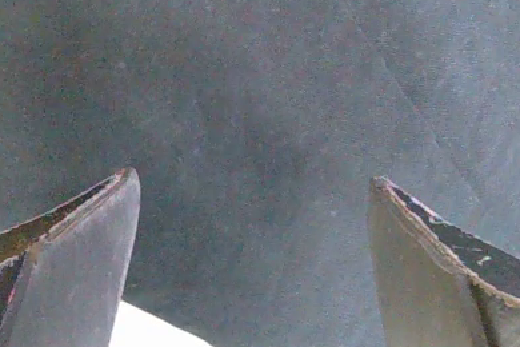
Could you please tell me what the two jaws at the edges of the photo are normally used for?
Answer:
Gripping and picking up objects
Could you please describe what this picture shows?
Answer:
Two worn gripper fingers reach in from the lower left and lower right over a dark, blue-grey surface with faint creases, with a bit of something white at the bottom.
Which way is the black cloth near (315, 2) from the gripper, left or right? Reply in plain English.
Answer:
In this image, the black cloth near (315, 2) sits on the gripper's right.
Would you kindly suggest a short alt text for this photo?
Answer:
Open gripper over a dark surface
